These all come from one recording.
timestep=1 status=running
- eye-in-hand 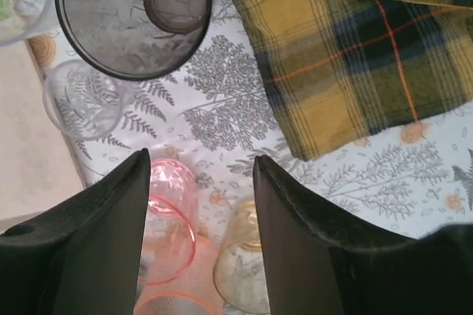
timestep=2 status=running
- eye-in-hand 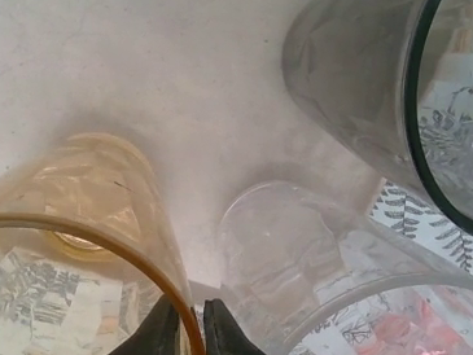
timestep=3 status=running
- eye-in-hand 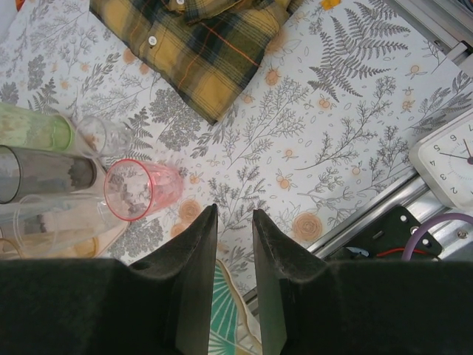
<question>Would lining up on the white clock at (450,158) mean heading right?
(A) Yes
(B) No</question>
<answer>A</answer>
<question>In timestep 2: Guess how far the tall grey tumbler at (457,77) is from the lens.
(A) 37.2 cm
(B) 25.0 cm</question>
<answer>B</answer>
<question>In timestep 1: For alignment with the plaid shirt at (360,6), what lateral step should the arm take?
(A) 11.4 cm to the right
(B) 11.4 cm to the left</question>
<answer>A</answer>
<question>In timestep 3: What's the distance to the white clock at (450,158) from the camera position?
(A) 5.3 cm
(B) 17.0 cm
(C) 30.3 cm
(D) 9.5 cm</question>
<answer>C</answer>
